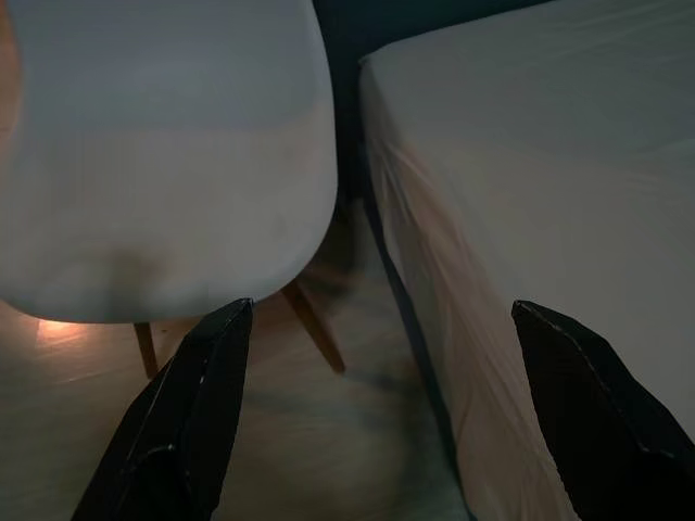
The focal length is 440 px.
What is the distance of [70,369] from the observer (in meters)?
0.910

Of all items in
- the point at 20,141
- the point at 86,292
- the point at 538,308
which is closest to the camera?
the point at 538,308

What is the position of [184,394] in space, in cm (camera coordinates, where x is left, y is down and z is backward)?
(2.7, 2.3, -7.2)

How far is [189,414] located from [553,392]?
2.78 inches

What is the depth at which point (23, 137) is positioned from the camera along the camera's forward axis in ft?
1.905

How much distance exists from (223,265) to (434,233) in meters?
0.238

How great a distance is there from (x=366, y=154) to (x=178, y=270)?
1.248 ft

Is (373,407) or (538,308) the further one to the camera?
(373,407)

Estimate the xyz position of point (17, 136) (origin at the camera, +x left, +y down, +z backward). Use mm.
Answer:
(432, -155, -579)

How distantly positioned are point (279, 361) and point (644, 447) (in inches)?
33.40

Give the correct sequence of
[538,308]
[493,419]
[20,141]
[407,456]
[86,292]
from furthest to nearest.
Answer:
[407,456], [20,141], [86,292], [493,419], [538,308]

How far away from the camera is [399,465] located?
787 millimetres

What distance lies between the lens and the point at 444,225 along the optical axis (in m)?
0.481

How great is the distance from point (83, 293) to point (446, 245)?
1.330ft

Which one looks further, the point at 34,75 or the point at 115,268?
the point at 34,75

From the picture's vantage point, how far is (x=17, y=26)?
571mm

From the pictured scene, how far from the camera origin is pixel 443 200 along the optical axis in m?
0.494

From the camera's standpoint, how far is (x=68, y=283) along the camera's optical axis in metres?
0.496

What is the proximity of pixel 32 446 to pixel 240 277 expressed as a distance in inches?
26.68

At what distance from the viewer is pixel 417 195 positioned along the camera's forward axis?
53.6cm

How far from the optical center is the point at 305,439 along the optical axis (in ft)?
2.665

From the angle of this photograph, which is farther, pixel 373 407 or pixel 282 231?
pixel 373 407

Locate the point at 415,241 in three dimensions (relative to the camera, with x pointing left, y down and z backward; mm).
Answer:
(-88, -17, -578)
